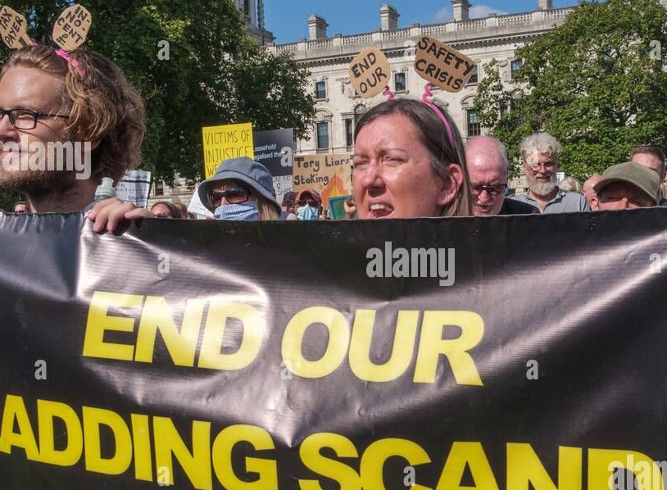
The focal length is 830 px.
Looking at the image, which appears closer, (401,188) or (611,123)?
(401,188)

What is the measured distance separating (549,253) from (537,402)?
36 cm

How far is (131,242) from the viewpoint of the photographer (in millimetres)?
2379

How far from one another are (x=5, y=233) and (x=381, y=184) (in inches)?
44.4

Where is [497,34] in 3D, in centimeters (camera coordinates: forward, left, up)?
(6431, -1271, 1619)

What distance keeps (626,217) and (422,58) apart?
5.60 m

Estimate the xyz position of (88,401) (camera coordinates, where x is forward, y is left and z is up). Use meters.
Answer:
(2.33, 0.67, -0.43)

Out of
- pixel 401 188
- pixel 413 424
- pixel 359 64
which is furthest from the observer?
pixel 359 64

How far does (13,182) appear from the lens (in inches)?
95.2

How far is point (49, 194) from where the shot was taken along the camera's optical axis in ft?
8.05

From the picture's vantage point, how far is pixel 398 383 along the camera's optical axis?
2.01 m

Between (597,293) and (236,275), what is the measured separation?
941 mm

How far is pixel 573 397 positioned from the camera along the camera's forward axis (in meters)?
1.87

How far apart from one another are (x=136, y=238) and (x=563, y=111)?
4170 centimetres

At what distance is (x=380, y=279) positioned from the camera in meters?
2.08

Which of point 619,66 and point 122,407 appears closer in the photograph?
point 122,407

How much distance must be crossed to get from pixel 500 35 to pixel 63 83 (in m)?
65.1

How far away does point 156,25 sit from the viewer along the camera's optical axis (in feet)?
94.7

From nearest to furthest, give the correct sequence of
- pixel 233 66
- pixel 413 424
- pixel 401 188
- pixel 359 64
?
pixel 413 424 < pixel 401 188 < pixel 359 64 < pixel 233 66

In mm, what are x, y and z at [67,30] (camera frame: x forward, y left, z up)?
(4254, 1283, 1035)

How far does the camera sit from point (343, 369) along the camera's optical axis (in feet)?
6.78

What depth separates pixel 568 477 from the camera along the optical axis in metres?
1.83

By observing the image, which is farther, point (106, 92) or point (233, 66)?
point (233, 66)
